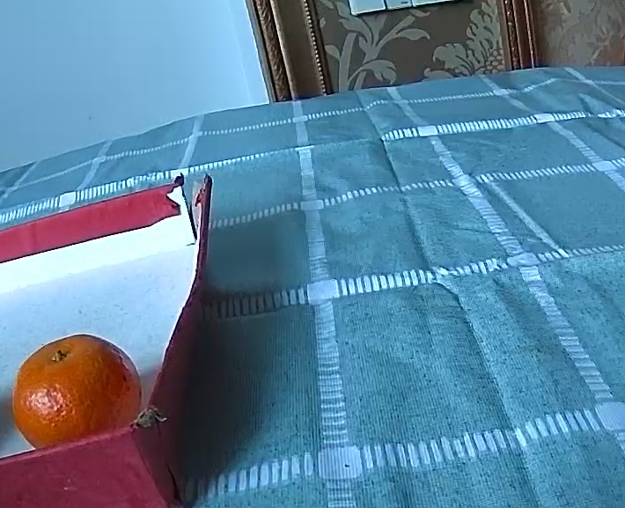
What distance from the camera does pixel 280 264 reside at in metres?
0.316

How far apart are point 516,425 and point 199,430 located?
0.105m

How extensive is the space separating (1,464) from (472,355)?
0.521 ft

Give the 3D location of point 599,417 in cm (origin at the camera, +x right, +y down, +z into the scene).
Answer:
(9.0, 4.7, 18.8)

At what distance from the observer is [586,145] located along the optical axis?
0.408m

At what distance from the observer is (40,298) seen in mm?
320

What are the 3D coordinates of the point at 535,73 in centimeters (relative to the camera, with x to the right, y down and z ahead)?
(21.7, -18.1, 60.2)

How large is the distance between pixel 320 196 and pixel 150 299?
0.133 m

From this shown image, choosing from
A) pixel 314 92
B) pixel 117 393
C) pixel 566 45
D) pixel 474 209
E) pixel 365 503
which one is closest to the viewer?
pixel 365 503

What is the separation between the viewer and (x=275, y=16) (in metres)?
0.800

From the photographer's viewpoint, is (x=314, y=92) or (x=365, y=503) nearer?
(x=365, y=503)

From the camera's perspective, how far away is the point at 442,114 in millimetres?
509

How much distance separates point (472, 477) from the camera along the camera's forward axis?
0.175m

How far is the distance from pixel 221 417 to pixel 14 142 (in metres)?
0.740

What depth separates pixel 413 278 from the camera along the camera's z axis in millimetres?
282

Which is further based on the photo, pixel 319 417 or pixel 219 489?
pixel 319 417

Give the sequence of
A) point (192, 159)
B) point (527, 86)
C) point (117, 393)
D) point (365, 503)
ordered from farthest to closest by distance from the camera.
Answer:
point (527, 86) → point (192, 159) → point (117, 393) → point (365, 503)

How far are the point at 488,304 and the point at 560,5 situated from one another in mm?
914

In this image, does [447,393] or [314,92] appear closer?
[447,393]

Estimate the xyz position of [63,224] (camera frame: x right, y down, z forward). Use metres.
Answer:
(-0.131, -0.019, 0.335)

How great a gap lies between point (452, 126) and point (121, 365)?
34.1 cm

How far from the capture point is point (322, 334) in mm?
254

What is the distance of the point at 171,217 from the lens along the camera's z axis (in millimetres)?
338
